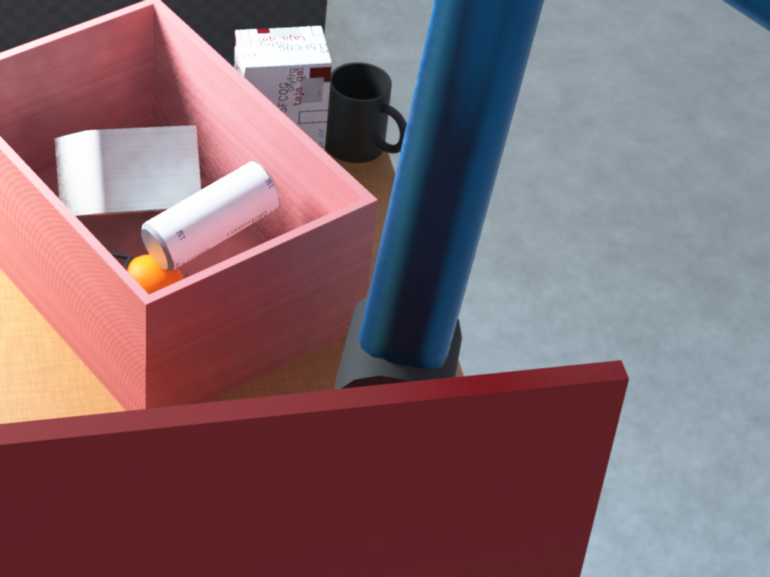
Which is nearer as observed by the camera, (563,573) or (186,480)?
(186,480)

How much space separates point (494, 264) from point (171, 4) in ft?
3.563

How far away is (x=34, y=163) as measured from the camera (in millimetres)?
2119

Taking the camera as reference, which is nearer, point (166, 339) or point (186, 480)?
point (186, 480)

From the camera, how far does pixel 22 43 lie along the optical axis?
246.2 centimetres

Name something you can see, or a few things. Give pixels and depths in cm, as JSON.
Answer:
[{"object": "mug", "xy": [360, 113], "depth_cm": 214.4}, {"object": "can", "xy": [210, 215], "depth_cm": 192.0}]

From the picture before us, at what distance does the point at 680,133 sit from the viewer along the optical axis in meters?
3.709

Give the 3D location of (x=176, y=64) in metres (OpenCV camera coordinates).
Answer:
(-0.219, -0.236, 2.099)

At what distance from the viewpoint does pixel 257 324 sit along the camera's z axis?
1893 mm

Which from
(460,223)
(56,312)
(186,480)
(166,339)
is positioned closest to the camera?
(186,480)

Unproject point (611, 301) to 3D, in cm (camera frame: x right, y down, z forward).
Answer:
(38.2, 2.2, 336.6)

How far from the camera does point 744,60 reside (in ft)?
12.764

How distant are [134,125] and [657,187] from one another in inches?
63.13

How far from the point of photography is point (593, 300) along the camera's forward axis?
3.365 m

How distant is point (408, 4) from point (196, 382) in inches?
84.70

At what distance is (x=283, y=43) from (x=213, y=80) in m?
0.089

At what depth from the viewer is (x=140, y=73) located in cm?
213.8

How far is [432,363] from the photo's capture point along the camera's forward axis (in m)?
1.745
